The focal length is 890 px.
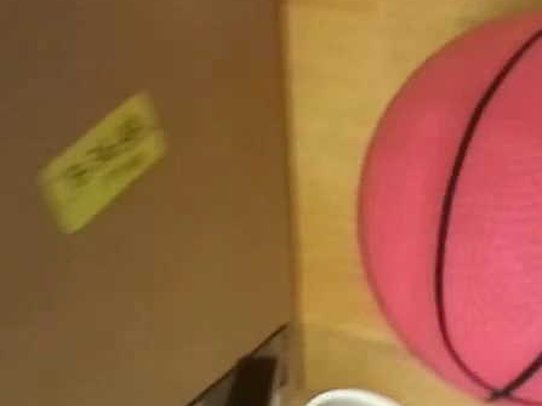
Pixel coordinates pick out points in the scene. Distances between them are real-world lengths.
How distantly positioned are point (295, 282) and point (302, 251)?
0.019 metres

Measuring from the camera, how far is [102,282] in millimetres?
309

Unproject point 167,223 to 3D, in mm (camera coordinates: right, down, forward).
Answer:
(-37, 8, 332)

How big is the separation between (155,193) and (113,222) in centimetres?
2.3

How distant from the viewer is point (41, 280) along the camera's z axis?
283 mm

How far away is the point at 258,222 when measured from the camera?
1.268 ft

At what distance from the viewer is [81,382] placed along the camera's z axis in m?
0.310

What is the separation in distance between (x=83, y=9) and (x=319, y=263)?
7.05 inches

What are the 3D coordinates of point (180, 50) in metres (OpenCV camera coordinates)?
(-0.031, -0.052, 0.317)

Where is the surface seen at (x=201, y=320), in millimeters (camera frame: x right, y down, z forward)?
(-28, 48, 366)

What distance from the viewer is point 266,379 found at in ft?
0.479

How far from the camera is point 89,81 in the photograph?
0.283m

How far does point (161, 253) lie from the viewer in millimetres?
333

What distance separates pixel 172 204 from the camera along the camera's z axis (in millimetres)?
332

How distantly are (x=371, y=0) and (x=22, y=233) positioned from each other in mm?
157

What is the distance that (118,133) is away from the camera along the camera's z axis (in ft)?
0.979
